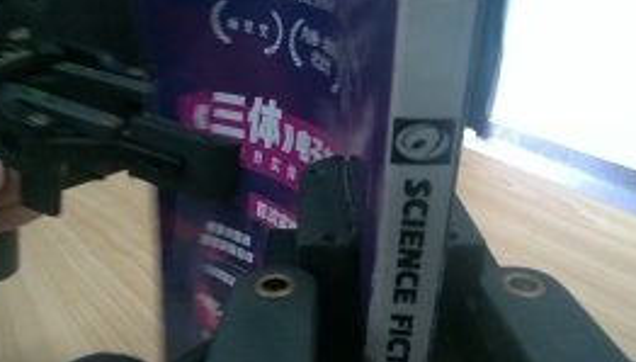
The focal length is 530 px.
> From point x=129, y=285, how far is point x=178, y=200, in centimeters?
Roughly 23.2 cm.
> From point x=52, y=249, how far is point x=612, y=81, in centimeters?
Roughly 172.2 cm.
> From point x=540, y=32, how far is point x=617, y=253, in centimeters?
Roughly 152.4 cm.
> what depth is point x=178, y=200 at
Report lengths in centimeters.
Roughly 20.5 cm.
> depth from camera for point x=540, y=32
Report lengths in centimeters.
Roughly 176.4 cm.
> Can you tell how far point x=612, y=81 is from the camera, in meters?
Roughly 1.659 m.
